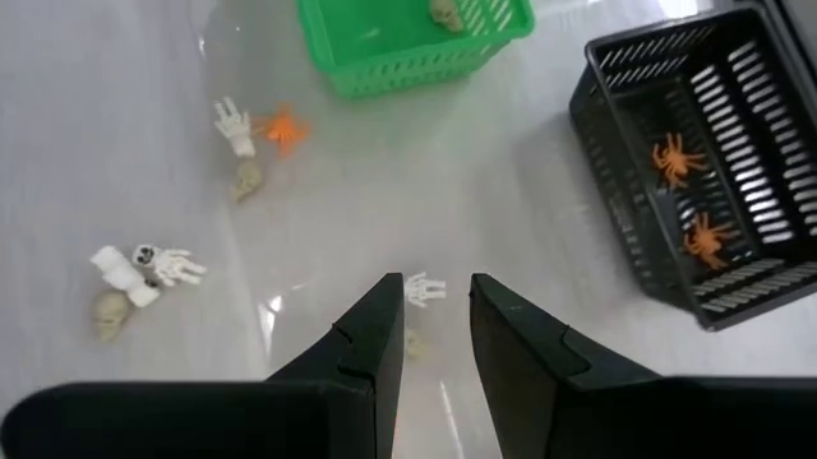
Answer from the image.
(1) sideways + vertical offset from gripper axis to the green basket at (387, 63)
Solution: 2.0 centimetres left; 6.0 centimetres up
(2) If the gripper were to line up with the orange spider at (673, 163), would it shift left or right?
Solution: right
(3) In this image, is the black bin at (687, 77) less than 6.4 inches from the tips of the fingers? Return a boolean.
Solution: false
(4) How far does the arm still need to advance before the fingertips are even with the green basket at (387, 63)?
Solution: around 12.4 centimetres
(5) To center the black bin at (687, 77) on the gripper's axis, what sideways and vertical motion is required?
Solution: 17.3 centimetres right; 5.4 centimetres up
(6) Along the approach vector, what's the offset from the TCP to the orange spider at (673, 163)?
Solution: around 16.3 centimetres
